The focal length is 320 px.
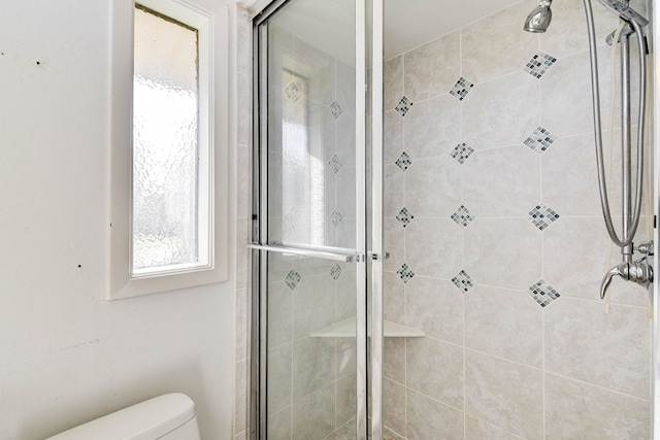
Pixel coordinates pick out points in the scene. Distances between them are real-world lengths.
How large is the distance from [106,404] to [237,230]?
2.00ft

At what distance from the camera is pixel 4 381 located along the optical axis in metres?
0.72

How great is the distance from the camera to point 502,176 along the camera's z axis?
1313 millimetres

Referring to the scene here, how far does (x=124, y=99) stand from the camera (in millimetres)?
880

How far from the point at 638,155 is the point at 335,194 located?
905 millimetres

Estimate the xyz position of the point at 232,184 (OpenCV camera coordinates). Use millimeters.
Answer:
(-347, -125, 1127)

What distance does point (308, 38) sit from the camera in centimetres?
97

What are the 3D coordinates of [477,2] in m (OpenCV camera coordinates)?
(0.59, -0.87, 1.27)

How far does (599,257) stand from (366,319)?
2.92ft

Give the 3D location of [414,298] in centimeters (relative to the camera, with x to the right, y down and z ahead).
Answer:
(42, 39, 159)

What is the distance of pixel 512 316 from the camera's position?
1.29 metres

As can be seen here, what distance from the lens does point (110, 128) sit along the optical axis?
85 centimetres

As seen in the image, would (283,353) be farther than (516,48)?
No

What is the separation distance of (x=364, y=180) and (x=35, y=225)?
0.81m

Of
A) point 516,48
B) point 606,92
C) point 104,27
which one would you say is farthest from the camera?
point 516,48

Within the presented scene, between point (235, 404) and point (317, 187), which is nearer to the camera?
point (317, 187)

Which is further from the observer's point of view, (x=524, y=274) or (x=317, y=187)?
(x=524, y=274)

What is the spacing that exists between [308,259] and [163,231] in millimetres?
476

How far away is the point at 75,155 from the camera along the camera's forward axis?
0.81 m

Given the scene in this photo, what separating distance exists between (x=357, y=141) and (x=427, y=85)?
93cm

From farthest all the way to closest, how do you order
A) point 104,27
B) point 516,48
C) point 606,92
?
point 516,48
point 606,92
point 104,27

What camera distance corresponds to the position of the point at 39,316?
2.50 feet

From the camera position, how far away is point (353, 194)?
84 cm
